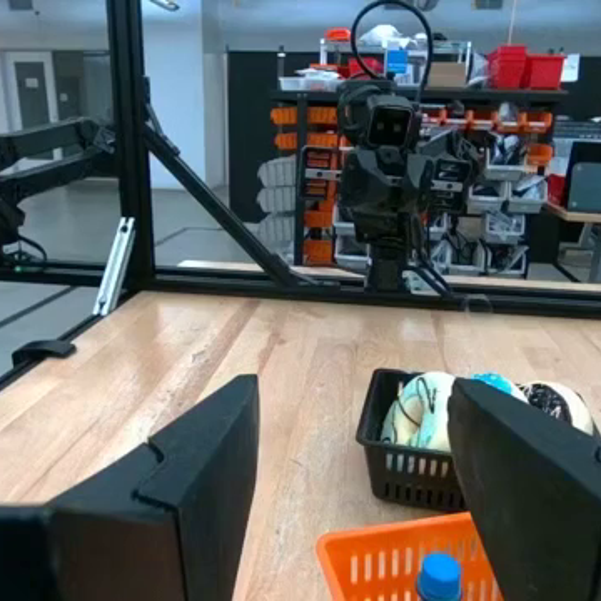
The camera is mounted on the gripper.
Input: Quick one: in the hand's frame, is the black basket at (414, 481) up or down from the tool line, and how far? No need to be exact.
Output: The up/down move of the end effector in its own frame that lines it up with the black basket at (414, 481) is 164 millimetres down.
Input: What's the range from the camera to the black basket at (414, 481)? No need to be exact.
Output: The depth is 334 millimetres.
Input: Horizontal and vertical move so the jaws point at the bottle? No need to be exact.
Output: About 45 millimetres right and 120 millimetres down.
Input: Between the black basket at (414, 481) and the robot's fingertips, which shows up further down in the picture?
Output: In the picture, the black basket at (414, 481) appears further down.
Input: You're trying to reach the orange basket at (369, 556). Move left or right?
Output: Should be right.
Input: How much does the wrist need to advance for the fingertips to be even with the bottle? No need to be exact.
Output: Approx. 71 millimetres.
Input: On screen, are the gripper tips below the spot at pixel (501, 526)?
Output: No.
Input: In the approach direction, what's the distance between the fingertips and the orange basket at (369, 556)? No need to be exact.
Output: The orange basket at (369, 556): 99 millimetres.
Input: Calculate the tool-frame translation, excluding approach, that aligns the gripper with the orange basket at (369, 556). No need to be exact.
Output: It's 21 millimetres right and 142 millimetres down in the gripper's frame.
